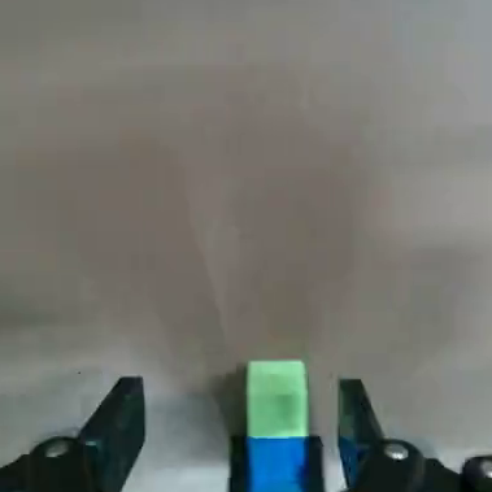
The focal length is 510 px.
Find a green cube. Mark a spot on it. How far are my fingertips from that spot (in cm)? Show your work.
Where the fingertips would meet: pixel (243, 399), depth ≈ 15.6 cm
Green cube: pixel (277, 383), depth ≈ 16.3 cm
Ahead = object depth − fingertip depth = 16.3 − 15.6 = 0.7 cm
Right of the fingertips ≈ 1.1 cm
Down from the fingertips ≈ -0.3 cm
Distance = √(ahead² + right² + down²) = √(0.7² + 1.1² + (-0.3)²) = 1.3 cm
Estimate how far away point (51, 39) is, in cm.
14.9
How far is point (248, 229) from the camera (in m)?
0.168
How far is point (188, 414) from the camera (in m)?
0.191
